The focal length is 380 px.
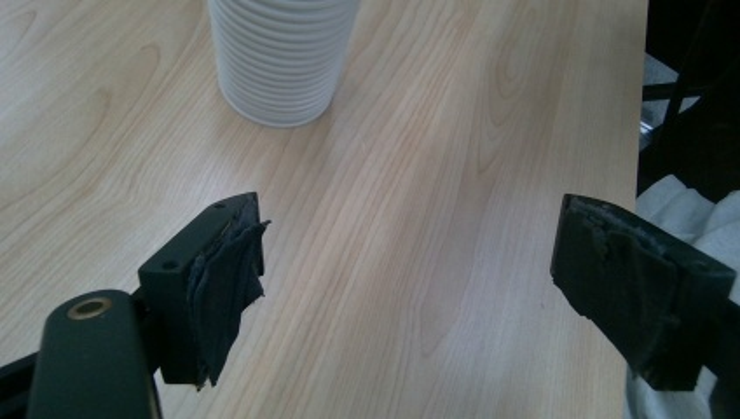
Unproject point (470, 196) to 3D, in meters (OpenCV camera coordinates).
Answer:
(0.066, -0.009, 0.251)

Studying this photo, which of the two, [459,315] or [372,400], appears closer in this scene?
[372,400]

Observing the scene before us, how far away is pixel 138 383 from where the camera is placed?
0.049m

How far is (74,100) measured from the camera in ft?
0.672

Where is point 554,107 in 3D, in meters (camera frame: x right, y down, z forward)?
(0.150, -0.083, 0.307)

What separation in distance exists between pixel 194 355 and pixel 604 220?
0.271 ft

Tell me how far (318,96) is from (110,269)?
5.50 inches

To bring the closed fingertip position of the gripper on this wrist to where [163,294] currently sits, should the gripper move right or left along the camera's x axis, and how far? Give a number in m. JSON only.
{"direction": "left", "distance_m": 0.044}

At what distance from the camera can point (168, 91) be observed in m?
0.222

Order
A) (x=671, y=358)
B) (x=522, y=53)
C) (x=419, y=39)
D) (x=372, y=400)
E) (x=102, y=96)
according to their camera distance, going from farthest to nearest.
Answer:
(x=522, y=53), (x=419, y=39), (x=102, y=96), (x=372, y=400), (x=671, y=358)

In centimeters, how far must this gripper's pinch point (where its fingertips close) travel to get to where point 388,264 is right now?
10.6

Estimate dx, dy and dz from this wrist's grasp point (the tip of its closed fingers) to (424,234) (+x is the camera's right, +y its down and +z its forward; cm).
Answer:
(2.4, 0.8, 11.8)

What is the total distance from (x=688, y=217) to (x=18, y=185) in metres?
0.457

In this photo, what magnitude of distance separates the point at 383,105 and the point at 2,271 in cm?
21.9

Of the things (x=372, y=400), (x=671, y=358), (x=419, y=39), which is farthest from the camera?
(x=419, y=39)

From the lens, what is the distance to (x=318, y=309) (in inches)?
7.77

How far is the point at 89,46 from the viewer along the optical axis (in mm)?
219

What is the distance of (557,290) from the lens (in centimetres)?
24.1

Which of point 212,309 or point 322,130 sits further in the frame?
point 322,130

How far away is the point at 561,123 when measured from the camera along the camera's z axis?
0.989 ft

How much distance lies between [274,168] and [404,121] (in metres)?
0.095

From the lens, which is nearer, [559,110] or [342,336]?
[342,336]

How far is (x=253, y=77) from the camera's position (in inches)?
7.70

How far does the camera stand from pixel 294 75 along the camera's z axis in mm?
192

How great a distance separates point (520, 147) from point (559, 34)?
0.485 ft

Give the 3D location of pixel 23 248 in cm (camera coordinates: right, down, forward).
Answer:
(-15.9, 1.8, 17.3)

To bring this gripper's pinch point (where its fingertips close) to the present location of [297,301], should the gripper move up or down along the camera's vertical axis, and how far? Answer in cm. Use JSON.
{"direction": "down", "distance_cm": 4.0}
